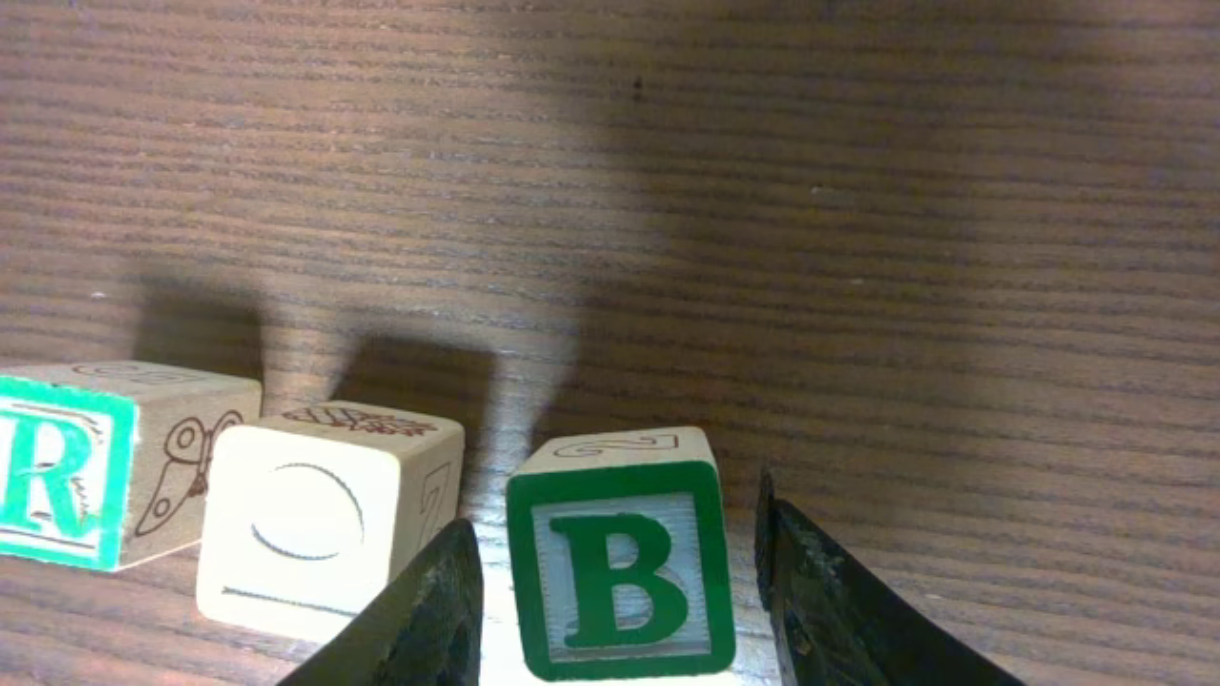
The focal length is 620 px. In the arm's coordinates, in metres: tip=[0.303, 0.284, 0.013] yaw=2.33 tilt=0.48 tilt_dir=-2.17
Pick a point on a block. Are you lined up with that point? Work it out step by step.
Block: at (616, 515)
Where the gripper would land: (602, 566)
Error right in the picture ≈ 0.003 m
Error up in the picture ≈ 0.011 m
Picture right, in the arm's axes = (cos(yaw), sin(yaw)) = (cos(2.33), sin(2.33)) = (-0.688, 0.725)
Picture up, in the arm's axes = (-sin(yaw), cos(yaw)) = (-0.725, -0.688)
Move = error right · picture right + error up · picture up = 0.003 · (-0.688, 0.725) + 0.011 · (-0.725, -0.688) = (-0.010, -0.005) m
New position = tip + move = (0.303, 0.284) + (-0.010, -0.005) = (0.293, 0.279) m
Length of the move = √((-0.010)² + (-0.005)²) = 0.011 m
Lined up (within 0.02 m)? 0.011 < 0.02, so yes
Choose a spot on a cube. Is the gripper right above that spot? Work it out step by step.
Cube: at (336, 475)
Where the gripper would land: (602, 566)
Error right in the picture ≈ -0.039 m
Error up in the picture ≈ 0.015 m
Picture right, in the arm's axes = (cos(yaw), sin(yaw)) = (cos(2.33), sin(2.33)) = (-0.688, 0.725)
Picture up, in the arm's axes = (-sin(yaw), cos(yaw)) = (-0.725, -0.688)
Move = error right · picture right + error up · picture up = -0.039 · (-0.688, 0.725) + 0.015 · (-0.725, -0.688) = (0.016, -0.039) m
New position = tip + move = (0.303, 0.284) + (0.016, -0.039) = (0.319, 0.245) m
Length of the move = √(0.016² + (-0.039)²) = 0.042 m
Lined up (within 0.02 m)? 0.042 ≥ 0.02, so no
